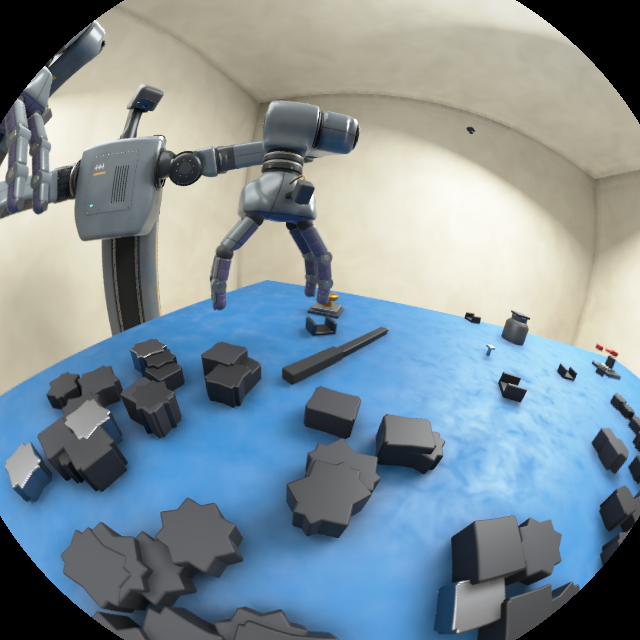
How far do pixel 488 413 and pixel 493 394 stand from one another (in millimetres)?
65

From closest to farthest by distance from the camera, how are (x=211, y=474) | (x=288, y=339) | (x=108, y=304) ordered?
(x=211, y=474) → (x=288, y=339) → (x=108, y=304)

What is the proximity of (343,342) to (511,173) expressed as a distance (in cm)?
261.8

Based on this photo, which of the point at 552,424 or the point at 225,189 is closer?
the point at 552,424

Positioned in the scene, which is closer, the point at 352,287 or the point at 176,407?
the point at 176,407

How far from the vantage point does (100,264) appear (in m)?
0.919

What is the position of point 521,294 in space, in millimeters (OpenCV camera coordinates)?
(2122, -269, 1705)

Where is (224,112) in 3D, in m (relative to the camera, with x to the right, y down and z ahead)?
(-0.936, -2.034, 1.407)

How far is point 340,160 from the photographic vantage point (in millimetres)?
1846

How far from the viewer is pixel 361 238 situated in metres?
2.047

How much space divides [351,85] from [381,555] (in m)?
2.854

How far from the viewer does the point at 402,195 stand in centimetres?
180.9

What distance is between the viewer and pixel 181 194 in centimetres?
141.5

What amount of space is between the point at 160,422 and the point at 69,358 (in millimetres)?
283

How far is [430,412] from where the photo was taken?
0.250 m

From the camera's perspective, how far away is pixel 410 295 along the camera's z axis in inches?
81.89

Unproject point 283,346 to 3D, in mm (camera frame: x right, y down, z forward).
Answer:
(-63, 46, 384)

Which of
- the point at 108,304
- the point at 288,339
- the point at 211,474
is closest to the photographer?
the point at 211,474

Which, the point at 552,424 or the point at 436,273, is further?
the point at 436,273

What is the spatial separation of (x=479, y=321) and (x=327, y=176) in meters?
1.968

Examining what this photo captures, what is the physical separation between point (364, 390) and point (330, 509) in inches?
7.54

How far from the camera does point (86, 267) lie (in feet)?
2.687

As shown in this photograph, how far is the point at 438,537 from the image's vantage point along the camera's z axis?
0.098m
